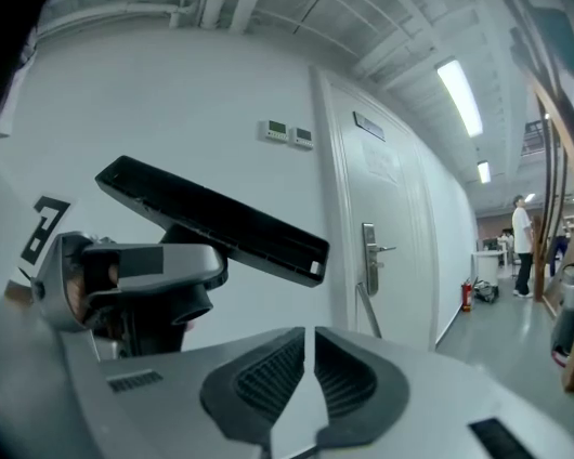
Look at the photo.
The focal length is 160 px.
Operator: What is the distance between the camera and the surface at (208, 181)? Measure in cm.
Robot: 44.9 cm
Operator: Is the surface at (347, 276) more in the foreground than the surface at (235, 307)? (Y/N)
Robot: N
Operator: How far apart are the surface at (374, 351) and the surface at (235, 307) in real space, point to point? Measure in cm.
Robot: 43.0 cm
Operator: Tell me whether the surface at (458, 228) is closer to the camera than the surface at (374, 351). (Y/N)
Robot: N
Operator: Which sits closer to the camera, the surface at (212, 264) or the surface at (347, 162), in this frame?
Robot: the surface at (212, 264)
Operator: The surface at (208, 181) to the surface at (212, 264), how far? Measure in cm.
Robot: 40.9 cm
